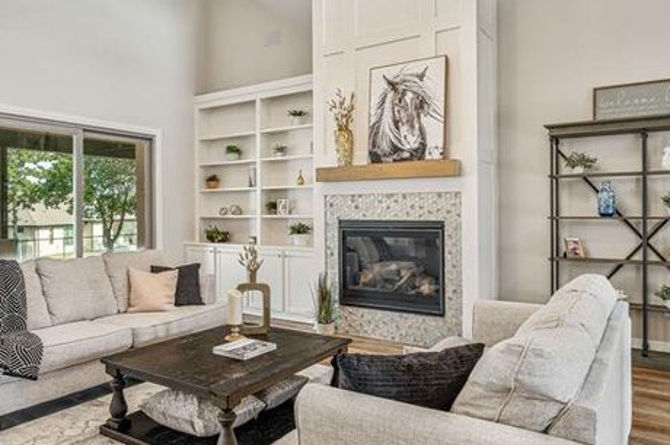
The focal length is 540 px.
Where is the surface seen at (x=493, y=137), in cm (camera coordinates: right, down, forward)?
(143, -81, 551)

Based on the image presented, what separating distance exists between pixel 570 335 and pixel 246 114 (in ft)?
18.6

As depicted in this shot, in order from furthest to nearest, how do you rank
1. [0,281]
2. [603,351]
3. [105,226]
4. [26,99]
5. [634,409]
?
[105,226] > [26,99] > [634,409] > [0,281] > [603,351]

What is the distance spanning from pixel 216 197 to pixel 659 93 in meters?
4.76

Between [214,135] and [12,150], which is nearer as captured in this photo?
[12,150]

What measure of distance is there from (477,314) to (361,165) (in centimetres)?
239

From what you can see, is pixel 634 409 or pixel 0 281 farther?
pixel 634 409

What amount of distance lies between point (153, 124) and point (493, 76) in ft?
12.6

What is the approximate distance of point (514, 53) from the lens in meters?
5.58

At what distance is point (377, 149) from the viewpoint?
538 centimetres

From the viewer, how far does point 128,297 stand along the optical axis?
4214 mm

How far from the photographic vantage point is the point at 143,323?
150 inches

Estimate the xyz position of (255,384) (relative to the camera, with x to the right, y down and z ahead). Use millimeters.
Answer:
(-396, 776, 2581)

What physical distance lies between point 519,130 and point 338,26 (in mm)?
2023

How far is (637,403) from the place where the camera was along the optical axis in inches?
158

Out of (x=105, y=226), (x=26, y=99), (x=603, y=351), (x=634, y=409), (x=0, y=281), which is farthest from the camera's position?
(x=105, y=226)

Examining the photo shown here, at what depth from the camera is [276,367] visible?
2804 millimetres

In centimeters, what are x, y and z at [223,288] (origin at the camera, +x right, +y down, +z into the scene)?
(-144, 83, 669)

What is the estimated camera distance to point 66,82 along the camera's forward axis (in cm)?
533

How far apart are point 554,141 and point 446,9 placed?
1.53m

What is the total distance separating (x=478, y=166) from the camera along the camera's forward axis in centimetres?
505

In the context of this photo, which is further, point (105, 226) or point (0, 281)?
point (105, 226)

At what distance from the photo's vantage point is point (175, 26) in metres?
6.78
